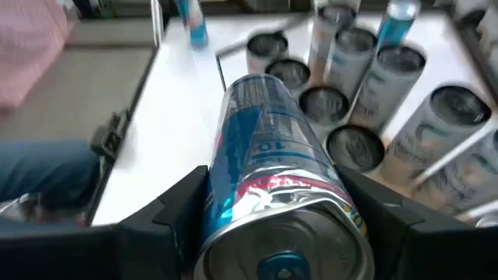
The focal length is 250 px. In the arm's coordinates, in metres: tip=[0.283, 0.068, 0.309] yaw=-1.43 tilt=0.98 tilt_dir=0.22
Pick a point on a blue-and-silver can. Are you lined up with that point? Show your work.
Blue-and-silver can: pixel (285, 229)
Going straight down, the gripper lands at: (272, 181)
Offset right in the image ≈ 0.003 m
Offset up in the image ≈ -0.029 m
Image right, in the arm's axes = (cos(yaw), sin(yaw)) = (cos(-1.43), sin(-1.43)) = (0.140, -0.990)
Image up, in the arm's axes = (-sin(yaw), cos(yaw)) = (0.990, 0.140)
Move = offset right × image right + offset up × image up = 0.003 × (0.140, -0.990) + (-0.029) × (0.990, 0.140) = (-0.028, -0.007) m
New position = tip + move = (0.283, 0.068) + (-0.028, -0.007) = (0.255, 0.061) m
Length of the move = √((-0.028)² + (-0.007)²) = 0.029 m
Lined up (within 0.02 m)? 0.029 ≥ 0.02, so no
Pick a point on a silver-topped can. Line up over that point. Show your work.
Silver-topped can: pixel (398, 63)
Going straight down, the gripper lands at: (272, 181)
Offset right in the image ≈ 0.156 m
Offset up in the image ≈ 0.197 m
Image right, in the arm's axes = (cos(yaw), sin(yaw)) = (cos(-1.43), sin(-1.43)) = (0.140, -0.990)
Image up, in the arm's axes = (-sin(yaw), cos(yaw)) = (0.990, 0.140)
Move = offset right × image right + offset up × image up = 0.156 × (0.140, -0.990) + 0.197 × (0.990, 0.140) = (0.217, -0.127) m
New position = tip + move = (0.283, 0.068) + (0.217, -0.127) = (0.500, -0.059) m
Length of the move = √(0.217² + (-0.127)²) = 0.251 m
Lined up to begin with (within 0.02 m)? 0.251 ≥ 0.02, so no
